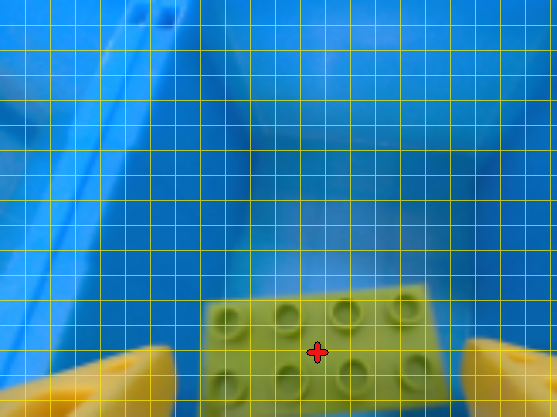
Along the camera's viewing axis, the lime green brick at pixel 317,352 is 9.7 centimeters out.
